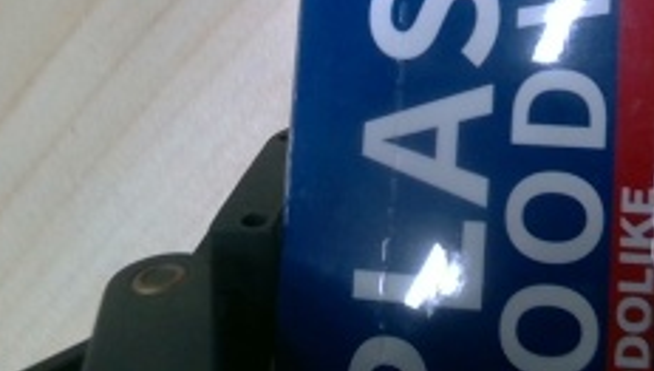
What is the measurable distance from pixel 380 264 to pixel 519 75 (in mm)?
26

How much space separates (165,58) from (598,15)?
9.6cm

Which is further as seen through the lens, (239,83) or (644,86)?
(239,83)

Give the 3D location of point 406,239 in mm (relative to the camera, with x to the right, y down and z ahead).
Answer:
(9, 6, 68)

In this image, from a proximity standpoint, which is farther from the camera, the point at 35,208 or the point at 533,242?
the point at 35,208

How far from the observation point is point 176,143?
13.6cm

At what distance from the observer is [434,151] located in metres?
0.067

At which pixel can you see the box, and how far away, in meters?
(502, 137), 0.065 meters

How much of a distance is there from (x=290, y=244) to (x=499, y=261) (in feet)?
0.079

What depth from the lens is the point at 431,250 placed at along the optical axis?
0.220 ft

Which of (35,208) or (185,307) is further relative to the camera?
(35,208)

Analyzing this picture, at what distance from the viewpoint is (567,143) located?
63 millimetres

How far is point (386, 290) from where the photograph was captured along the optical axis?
0.069 meters

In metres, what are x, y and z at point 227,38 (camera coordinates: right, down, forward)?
(-0.020, -0.031, 0.132)

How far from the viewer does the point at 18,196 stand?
0.141 m

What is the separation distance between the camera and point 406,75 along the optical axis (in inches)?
2.68

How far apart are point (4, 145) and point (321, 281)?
0.097m

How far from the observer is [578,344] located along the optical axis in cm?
6.3
